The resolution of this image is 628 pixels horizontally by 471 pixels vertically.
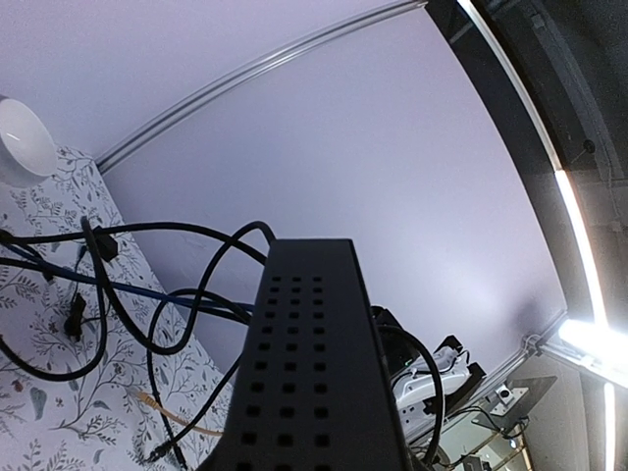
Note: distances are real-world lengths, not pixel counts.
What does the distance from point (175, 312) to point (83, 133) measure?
1.313ft

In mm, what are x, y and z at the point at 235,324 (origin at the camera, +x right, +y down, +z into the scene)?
(-172, 211, 722)

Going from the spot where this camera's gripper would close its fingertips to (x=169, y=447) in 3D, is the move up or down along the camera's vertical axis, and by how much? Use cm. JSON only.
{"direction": "down", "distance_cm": 22.3}

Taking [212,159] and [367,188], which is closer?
[212,159]

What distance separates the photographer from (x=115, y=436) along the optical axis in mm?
269

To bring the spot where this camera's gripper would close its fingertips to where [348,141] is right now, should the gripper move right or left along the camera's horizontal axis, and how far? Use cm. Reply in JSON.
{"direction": "right", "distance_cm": 8.8}

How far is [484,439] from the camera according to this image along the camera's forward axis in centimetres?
339.4

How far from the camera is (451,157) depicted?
805 millimetres

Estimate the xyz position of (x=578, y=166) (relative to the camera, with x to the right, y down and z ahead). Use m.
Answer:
(1.995, -0.480, 1.915)

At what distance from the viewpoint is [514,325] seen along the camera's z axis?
2.744ft

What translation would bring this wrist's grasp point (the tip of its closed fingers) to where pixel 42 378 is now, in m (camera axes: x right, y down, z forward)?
(-0.254, 0.088, 0.130)

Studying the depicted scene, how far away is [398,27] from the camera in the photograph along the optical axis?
0.765 m

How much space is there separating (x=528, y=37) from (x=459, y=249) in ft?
6.781

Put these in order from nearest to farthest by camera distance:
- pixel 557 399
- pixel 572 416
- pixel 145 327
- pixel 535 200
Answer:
pixel 145 327 → pixel 535 200 → pixel 572 416 → pixel 557 399

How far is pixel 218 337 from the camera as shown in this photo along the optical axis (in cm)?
70.3

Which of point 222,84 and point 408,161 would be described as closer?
point 222,84

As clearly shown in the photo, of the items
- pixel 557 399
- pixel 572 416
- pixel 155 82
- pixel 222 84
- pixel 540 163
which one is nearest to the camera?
pixel 155 82

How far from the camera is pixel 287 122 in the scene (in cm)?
73.6

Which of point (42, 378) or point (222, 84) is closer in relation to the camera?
point (42, 378)

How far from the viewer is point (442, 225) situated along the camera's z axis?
0.804 metres

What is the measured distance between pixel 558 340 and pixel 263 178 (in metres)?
0.915

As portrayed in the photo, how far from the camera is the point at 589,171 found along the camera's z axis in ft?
6.013

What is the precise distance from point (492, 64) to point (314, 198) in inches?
86.27

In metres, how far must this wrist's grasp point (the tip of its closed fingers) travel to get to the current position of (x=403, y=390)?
0.329

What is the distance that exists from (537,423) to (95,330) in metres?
4.944

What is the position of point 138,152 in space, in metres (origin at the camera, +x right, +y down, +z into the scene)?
(-0.398, -0.180, 0.689)

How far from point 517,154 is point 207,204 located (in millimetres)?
2410
